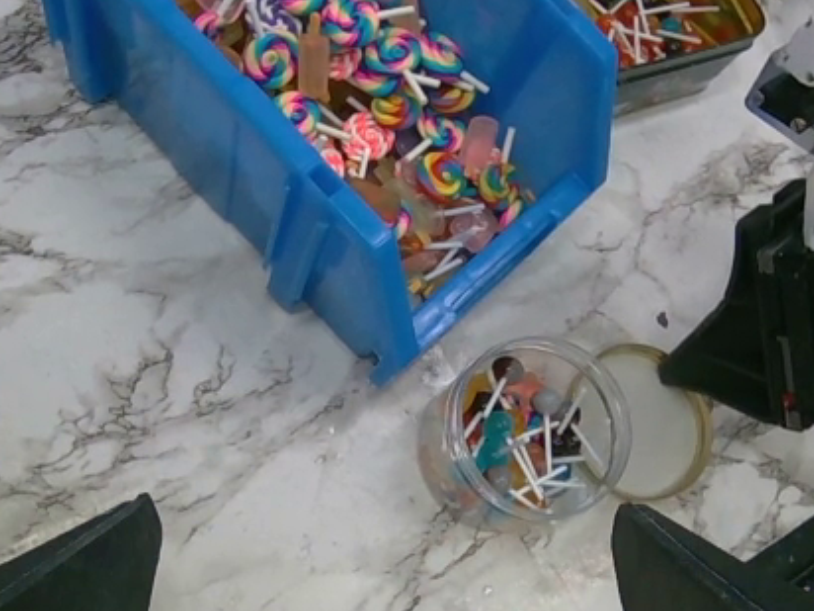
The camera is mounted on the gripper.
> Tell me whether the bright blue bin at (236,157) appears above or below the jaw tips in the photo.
Above
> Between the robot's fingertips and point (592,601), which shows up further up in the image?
The robot's fingertips
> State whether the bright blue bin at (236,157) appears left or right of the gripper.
Left
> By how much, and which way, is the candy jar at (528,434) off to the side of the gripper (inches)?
2.3 inches to the right
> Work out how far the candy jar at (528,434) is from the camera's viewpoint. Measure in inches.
14.3 inches
